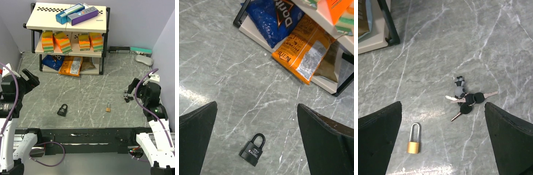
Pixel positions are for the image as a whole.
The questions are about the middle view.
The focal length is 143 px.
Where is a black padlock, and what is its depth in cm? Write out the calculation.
Location: (253, 150)
Endpoints: (246, 161), (264, 135)
Size in the image = sqrt((264 - 246)**2 + (161 - 135)**2) = 32 px
Actual size ~ 9.1 cm
Distance from the camera = focal length * actual size / size in the image = 143 * 9.1 / 32 = 40.7 cm
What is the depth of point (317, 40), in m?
0.527
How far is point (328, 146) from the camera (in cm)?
7.8
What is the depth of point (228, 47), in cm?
46.5
